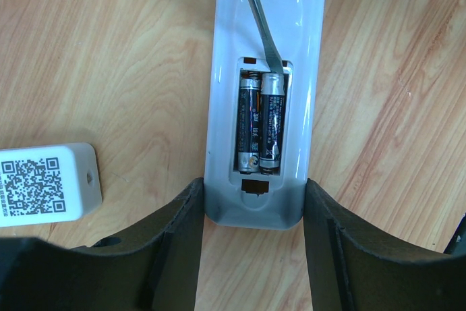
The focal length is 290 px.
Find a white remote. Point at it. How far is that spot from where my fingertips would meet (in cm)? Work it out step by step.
Where the fingertips would meet: at (255, 186), depth ≈ 14.9 cm
White remote: at (33, 185), depth ≈ 13.0 cm
Ahead = object depth − fingertip depth = 13.0 − 14.9 = -1.9 cm
Right of the fingertips ≈ -10.0 cm
Down from the fingertips ≈ -0.2 cm
Straight-line distance = √(ahead² + right² + down²) = √((-1.9)² + (-10.0)² + (-0.2)²) = 10.2 cm
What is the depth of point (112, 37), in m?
0.14
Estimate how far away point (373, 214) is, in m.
0.16
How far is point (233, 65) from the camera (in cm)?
12.8
